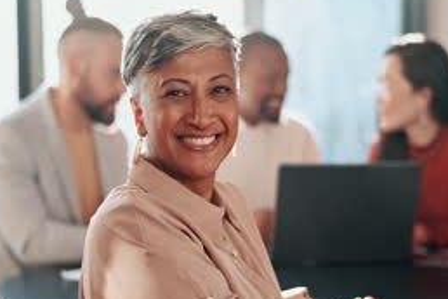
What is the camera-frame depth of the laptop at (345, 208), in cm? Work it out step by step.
Edges: (275, 211), (416, 211)
Actual size across the view ≈ 37.3 cm
Size in the image = 416 - 275 = 141 px
Focal length ≈ 910 px
Distance from the camera = focal length · actual size / size in the image = 910 · 37.3 / 141 = 240.7 cm
